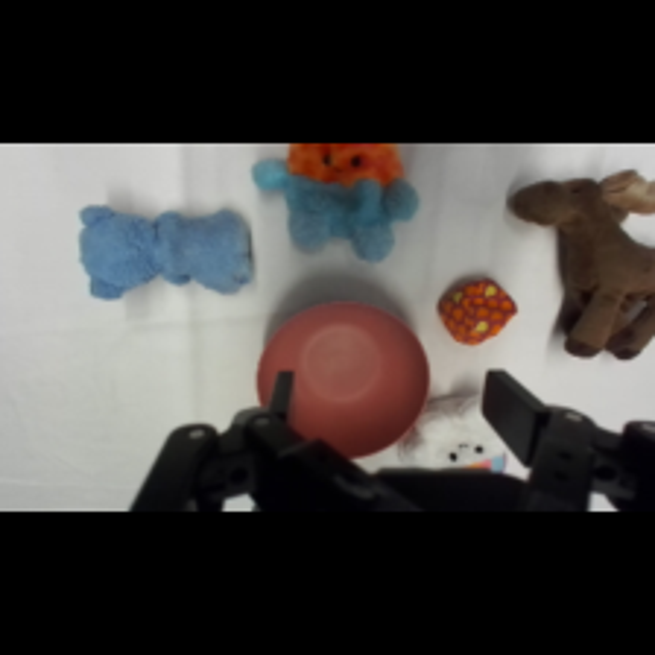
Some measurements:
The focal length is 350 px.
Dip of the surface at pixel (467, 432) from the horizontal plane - 3°
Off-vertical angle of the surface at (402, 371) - 40°
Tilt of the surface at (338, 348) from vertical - 89°
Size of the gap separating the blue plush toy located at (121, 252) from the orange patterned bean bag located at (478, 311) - 20 centimeters
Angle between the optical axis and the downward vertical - 16°
